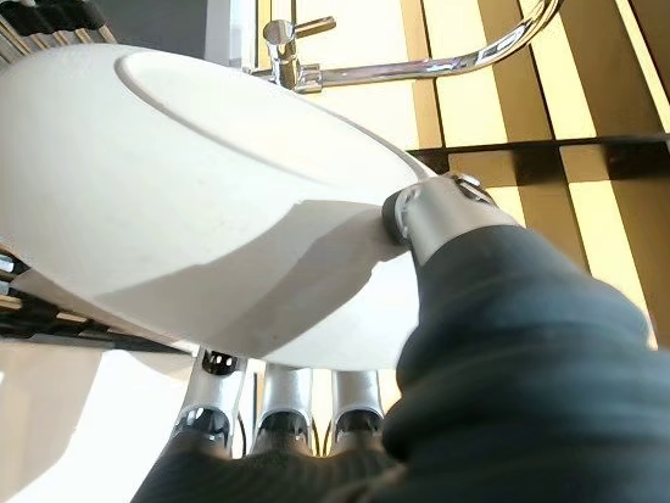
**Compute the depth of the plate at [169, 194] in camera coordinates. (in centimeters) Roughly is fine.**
Approximately 9 centimeters

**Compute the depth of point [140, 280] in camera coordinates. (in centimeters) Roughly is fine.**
Approximately 8 centimeters

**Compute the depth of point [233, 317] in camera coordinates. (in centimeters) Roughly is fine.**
Approximately 9 centimeters

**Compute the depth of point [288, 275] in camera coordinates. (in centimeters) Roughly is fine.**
Approximately 9 centimeters

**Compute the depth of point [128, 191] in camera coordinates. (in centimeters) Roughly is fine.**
Approximately 8 centimeters

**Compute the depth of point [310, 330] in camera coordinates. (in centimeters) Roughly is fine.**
Approximately 9 centimeters

